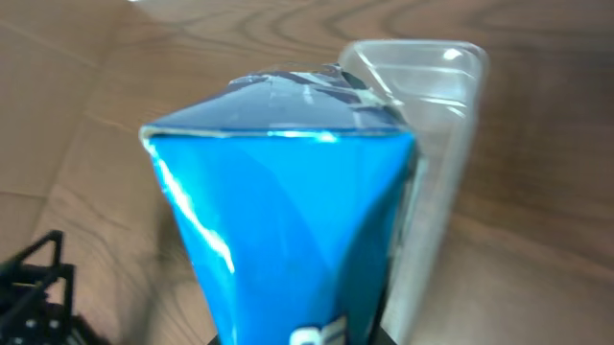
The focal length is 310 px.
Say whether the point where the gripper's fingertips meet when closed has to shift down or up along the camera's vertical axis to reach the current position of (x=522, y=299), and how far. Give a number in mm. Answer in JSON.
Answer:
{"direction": "down", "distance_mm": 78}

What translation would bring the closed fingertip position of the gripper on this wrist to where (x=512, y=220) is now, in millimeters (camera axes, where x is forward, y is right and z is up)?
(194, 195, -12)

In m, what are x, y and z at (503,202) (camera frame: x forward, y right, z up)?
(0.296, 0.190, -0.030)

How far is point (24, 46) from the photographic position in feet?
2.439

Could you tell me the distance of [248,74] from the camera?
1.743 ft

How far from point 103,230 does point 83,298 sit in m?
0.139

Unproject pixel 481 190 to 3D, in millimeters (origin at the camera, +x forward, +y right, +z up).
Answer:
(308, 176, -19)

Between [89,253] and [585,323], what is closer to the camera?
[585,323]

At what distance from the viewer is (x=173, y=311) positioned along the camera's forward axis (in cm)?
48.7

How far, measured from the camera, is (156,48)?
2.382 ft

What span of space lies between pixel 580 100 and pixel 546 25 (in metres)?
0.088

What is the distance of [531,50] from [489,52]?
3.7 centimetres

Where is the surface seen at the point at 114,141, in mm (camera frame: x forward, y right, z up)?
(721, -442, 70)

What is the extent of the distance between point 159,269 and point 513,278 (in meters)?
0.507

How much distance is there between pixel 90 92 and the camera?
2.831 feet

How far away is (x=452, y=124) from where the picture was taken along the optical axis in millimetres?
328

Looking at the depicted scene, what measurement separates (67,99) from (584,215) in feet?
3.501

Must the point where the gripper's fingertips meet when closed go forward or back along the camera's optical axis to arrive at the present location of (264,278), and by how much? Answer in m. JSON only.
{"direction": "back", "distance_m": 0.039}

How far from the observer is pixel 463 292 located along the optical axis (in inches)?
11.58

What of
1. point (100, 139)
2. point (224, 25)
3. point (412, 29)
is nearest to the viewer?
point (412, 29)

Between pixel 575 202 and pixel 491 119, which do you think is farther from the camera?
pixel 491 119

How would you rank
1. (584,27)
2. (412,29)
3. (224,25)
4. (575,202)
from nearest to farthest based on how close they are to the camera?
(575,202) < (584,27) < (412,29) < (224,25)

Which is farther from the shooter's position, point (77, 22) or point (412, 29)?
point (77, 22)

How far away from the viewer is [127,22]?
0.851m

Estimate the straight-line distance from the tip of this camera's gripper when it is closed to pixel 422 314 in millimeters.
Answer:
266

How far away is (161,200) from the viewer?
0.572 metres

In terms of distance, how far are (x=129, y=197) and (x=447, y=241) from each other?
591mm
